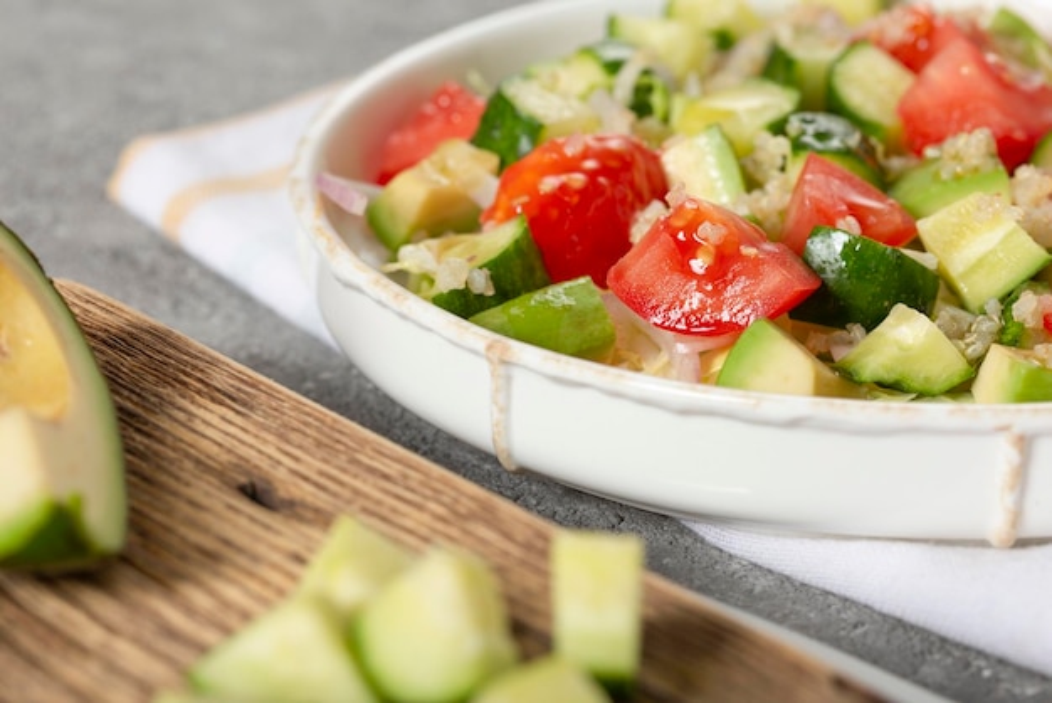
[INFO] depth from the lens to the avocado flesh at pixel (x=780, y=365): 411 millimeters
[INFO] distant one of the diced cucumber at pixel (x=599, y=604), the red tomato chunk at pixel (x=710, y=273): the red tomato chunk
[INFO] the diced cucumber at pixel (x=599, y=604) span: 25 millimeters
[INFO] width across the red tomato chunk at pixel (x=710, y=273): 25 millimeters
